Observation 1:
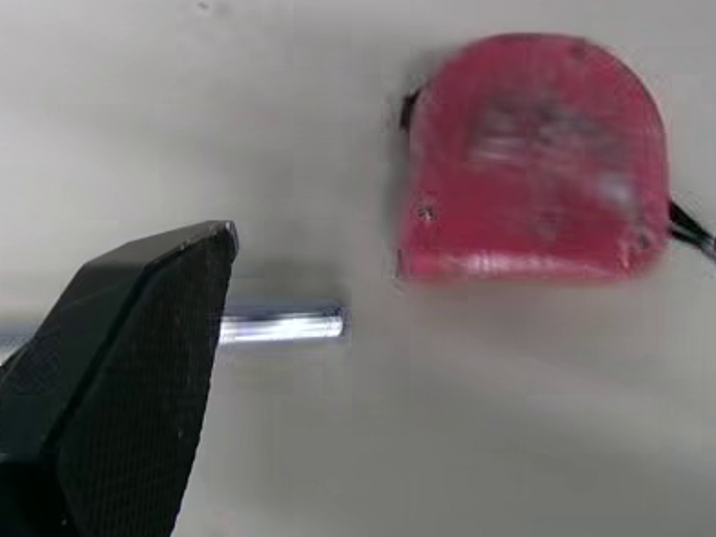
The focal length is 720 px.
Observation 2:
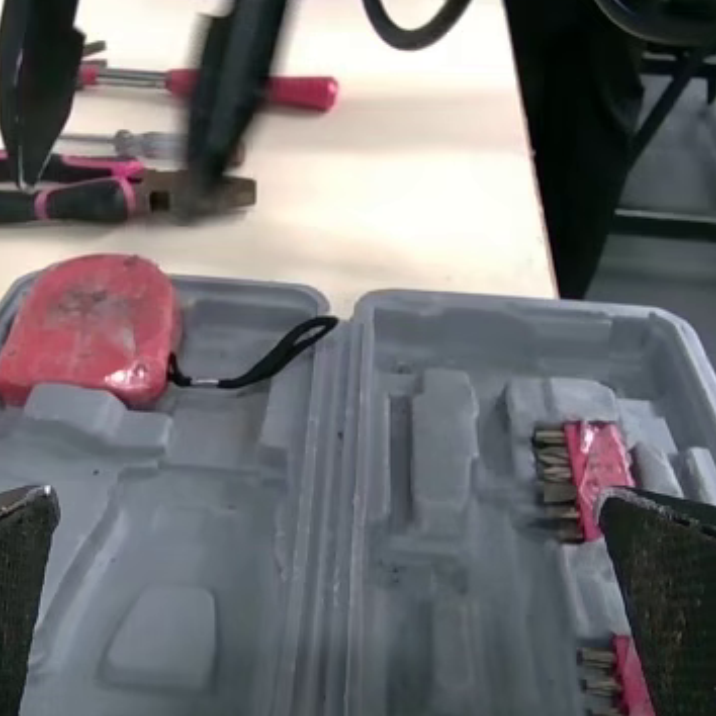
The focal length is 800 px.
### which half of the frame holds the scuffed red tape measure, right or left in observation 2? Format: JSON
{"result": "left"}

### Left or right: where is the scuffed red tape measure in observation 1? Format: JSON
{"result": "right"}

